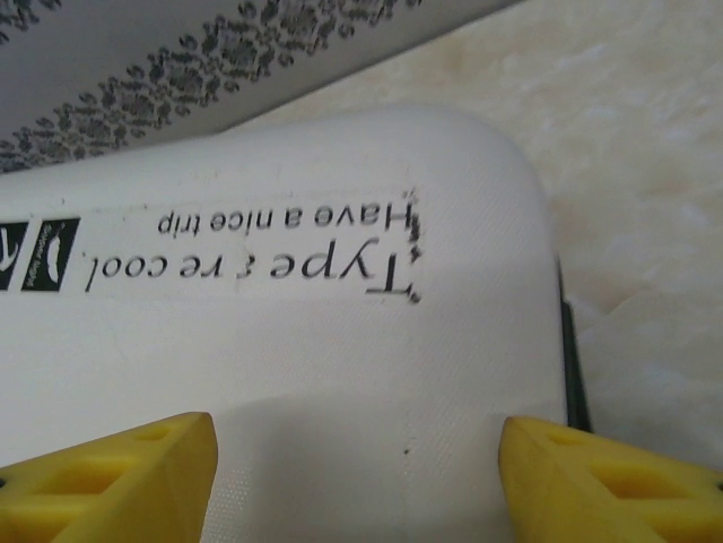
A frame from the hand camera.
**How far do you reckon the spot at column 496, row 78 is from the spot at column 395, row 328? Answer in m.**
About 0.307 m.

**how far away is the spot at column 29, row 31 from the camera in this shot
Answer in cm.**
34.0 cm or so.

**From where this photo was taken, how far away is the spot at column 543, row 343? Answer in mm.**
It's about 112 mm away.

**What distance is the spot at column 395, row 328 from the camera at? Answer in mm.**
Estimated at 113 mm.

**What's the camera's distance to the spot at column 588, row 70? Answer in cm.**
Around 32.0 cm.

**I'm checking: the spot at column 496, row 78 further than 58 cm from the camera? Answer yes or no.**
No

